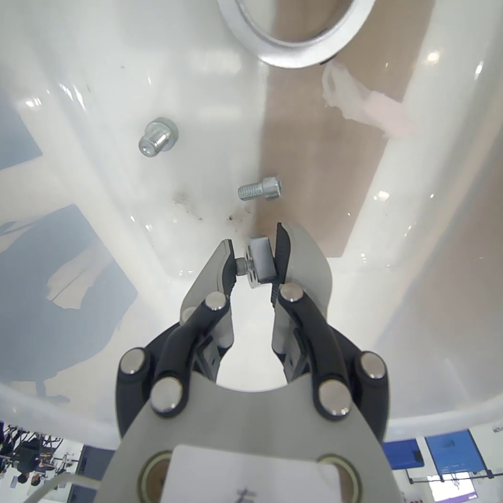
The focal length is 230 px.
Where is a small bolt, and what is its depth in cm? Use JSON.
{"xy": [270, 188], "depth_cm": 11.4}
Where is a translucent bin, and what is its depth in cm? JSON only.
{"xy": [459, 238], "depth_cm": 14.3}
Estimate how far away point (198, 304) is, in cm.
9.0
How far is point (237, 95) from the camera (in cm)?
9.3
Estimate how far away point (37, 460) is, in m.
3.699
